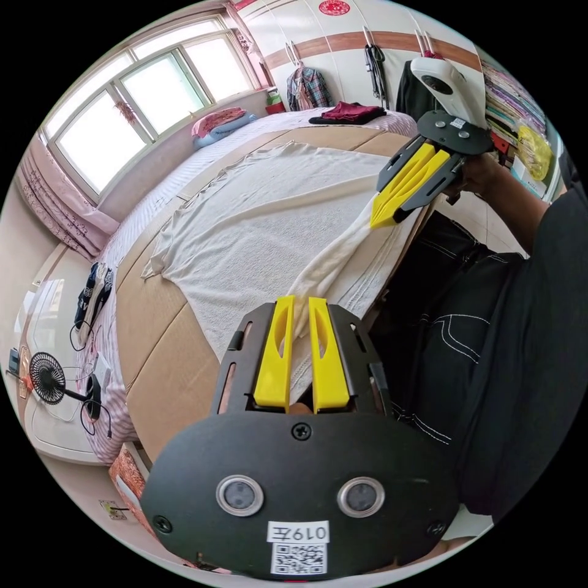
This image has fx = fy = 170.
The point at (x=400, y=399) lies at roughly 0.214 meters from the camera.
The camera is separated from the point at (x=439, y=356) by 0.191 meters.
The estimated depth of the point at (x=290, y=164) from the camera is 0.475 meters.
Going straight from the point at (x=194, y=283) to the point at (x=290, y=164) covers 0.478 meters.
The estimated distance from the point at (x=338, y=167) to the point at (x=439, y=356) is 0.504 meters.
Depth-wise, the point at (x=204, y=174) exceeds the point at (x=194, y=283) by 0.421 meters.
